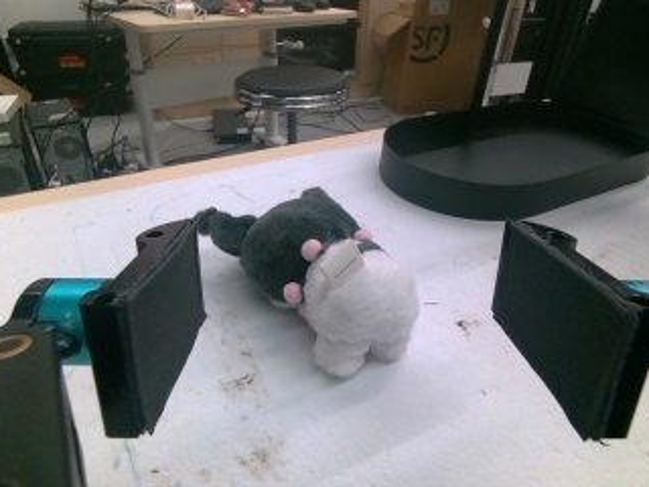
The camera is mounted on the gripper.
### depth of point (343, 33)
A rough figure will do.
The depth is 266 cm.

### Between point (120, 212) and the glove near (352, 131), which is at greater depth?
I can't answer that: there isn't a glove in the photo.

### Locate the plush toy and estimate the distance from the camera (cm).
(327, 279), 19 cm

